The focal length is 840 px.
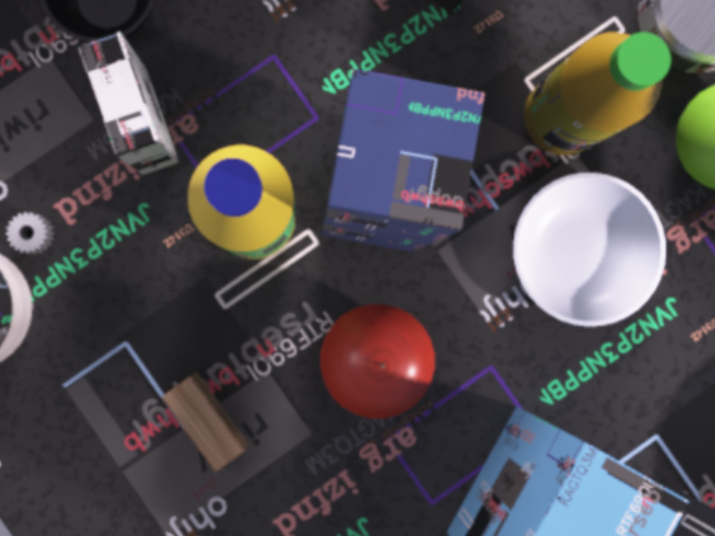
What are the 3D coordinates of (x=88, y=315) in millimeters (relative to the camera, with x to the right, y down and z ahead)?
(-194, 34, 601)

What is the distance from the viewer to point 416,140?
0.416m

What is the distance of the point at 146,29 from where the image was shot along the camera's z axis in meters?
0.610

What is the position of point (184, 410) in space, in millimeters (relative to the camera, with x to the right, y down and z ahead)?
(-118, 96, 569)

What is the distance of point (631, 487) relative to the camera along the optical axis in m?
0.465

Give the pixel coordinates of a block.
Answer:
[205, 422]

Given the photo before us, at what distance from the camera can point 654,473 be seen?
0.621 m

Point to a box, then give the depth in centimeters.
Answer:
(402, 161), 41.6 centimeters

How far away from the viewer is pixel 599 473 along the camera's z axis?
464 millimetres

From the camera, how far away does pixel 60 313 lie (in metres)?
0.599

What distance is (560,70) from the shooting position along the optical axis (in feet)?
1.778

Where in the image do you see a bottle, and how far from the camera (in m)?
(596, 92), 0.506 m

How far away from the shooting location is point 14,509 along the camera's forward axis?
59.3cm
